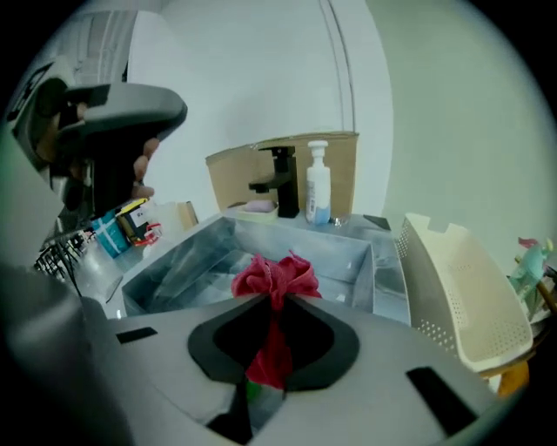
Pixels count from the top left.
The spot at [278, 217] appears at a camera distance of 34.7 cm.
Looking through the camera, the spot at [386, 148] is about 23.6 cm away.
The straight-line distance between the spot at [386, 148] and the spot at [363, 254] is 26.1 cm.
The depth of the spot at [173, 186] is 85.5 cm.
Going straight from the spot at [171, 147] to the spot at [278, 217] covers 93.5 cm.
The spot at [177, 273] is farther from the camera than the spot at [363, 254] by 4.9 cm.
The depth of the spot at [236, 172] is 48.5 cm.
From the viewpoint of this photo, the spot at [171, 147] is 65.5 cm away.
